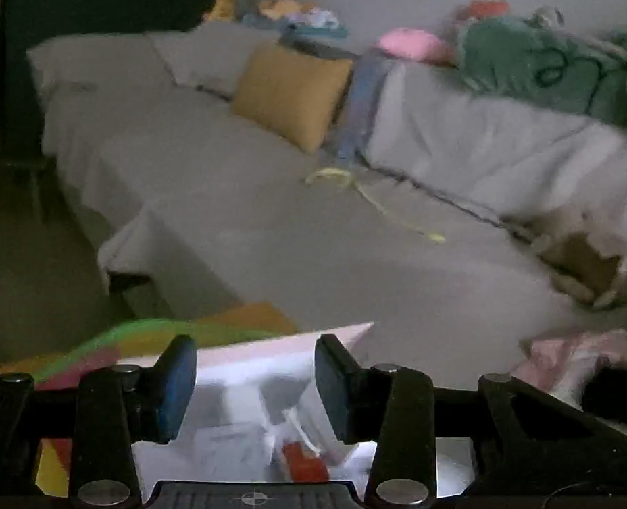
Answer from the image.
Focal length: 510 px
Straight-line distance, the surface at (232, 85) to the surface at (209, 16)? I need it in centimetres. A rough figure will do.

64 cm

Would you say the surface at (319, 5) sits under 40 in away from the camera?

No

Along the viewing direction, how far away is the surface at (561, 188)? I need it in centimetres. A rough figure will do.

89 cm

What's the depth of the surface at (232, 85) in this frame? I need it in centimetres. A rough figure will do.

174 cm

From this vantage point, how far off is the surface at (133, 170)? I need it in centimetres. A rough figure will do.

107 cm

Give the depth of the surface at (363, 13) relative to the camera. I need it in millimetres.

1514 mm

